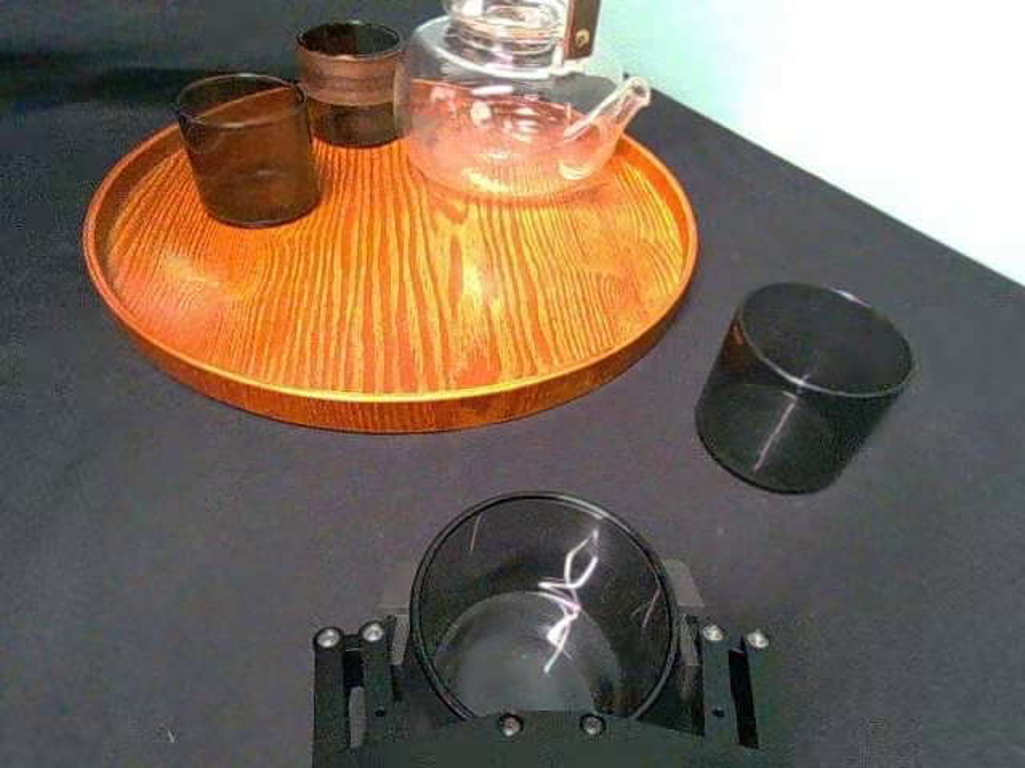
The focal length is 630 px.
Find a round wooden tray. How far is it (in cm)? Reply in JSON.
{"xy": [414, 308], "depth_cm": 30.6}
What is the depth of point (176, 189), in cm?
36.6
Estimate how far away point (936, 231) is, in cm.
40.3
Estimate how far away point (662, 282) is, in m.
0.335
